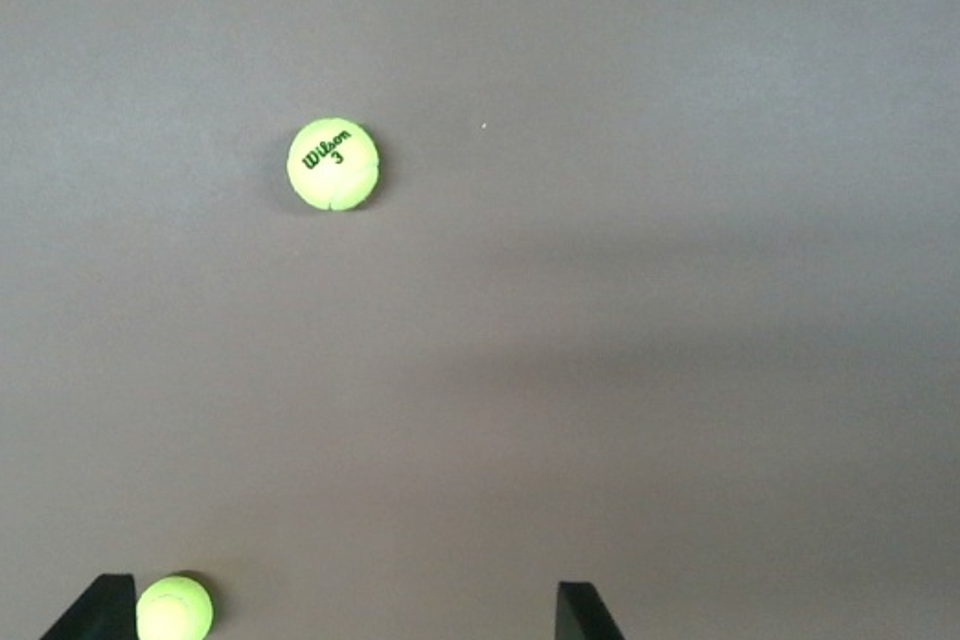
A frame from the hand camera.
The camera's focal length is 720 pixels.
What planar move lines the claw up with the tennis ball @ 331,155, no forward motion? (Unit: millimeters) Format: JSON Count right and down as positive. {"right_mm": -34, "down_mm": -173}
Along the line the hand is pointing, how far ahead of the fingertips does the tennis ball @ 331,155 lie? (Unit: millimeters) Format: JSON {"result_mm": 369}
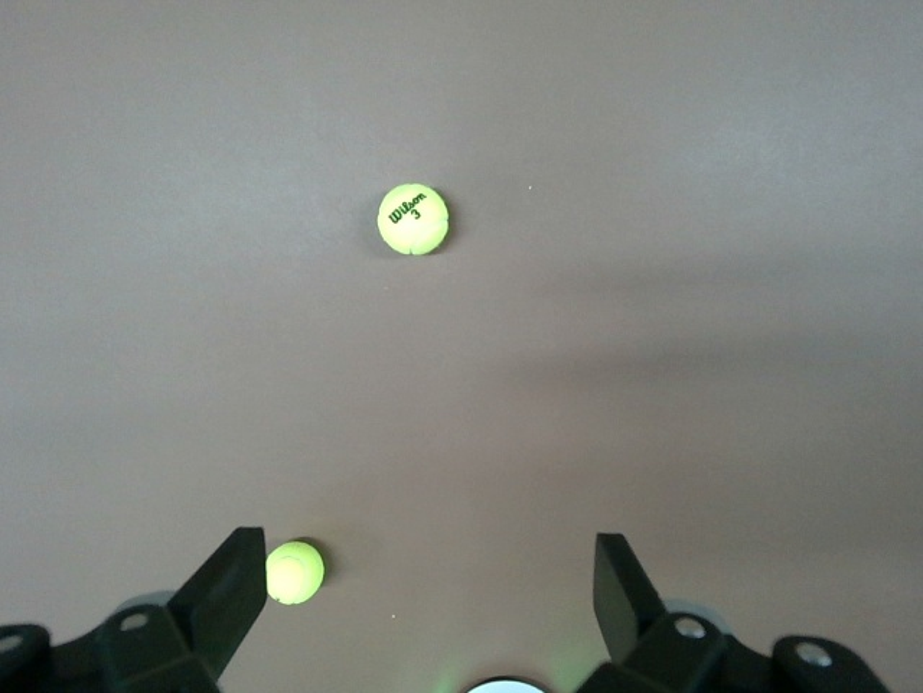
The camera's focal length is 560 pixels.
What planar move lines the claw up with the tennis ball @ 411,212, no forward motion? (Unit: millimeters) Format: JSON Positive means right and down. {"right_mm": -41, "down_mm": -161}
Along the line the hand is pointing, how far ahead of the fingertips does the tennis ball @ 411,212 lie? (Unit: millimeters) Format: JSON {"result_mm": 375}
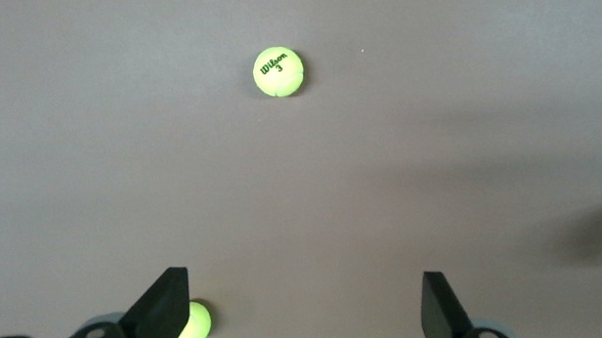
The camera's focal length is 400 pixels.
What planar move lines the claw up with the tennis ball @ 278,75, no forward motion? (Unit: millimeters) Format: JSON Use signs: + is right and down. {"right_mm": -59, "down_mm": -121}
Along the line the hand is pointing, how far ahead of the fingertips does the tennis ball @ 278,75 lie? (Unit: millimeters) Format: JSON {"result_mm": 374}
